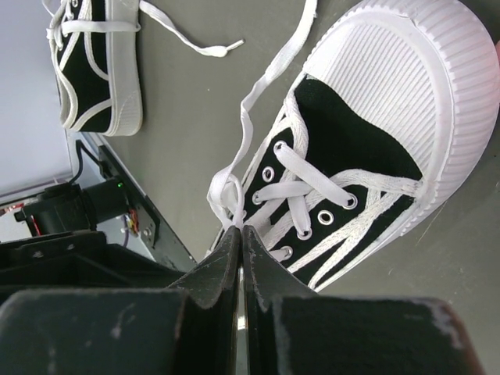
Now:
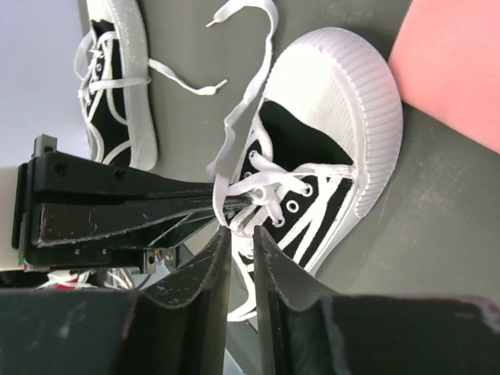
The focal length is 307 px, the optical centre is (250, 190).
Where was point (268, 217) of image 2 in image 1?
[292, 227]
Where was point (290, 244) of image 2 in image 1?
[314, 260]
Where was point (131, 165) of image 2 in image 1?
[111, 128]
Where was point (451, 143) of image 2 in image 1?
out of view
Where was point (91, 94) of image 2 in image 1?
[63, 36]
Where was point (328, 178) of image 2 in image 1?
[383, 192]
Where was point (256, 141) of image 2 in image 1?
[287, 129]
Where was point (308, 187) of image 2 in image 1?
[351, 199]
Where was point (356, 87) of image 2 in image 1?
[455, 79]
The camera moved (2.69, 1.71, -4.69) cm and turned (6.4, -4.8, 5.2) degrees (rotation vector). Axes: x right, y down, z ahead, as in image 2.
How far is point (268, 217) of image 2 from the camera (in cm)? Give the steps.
Match in image 1: (292, 227)
Lens distortion: small
Without the rotation = (292, 227) rotated by (-6.4, 4.8, -5.2) degrees = (325, 258)
Disparity in x = 325 - 268 = 57 px
Pixels from centre = 325 - 250 = 75 px
Depth = (focal length * move right - pixels from centre * move ahead) / disparity = (307 * 2.69 - 75 * (-4.69)) / 57 = (825.83 - (-351.75)) / 57 = 1177.58 / 57 = 20.7 cm
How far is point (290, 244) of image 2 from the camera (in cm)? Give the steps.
Match in image 1: (314, 260)
Lens distortion: small
Without the rotation = (314, 260) rotated by (-6.4, 4.8, -5.2) degrees = (352, 291)
Disparity in x = 352 - 290 = 62 px
Pixels from centre = 352 - 250 = 102 px
Depth = (focal length * move right - pixels from centre * move ahead) / disparity = (307 * 2.69 - 102 * (-4.69)) / 62 = (825.83 - (-478.38)) / 62 = 1304.21 / 62 = 21.0 cm
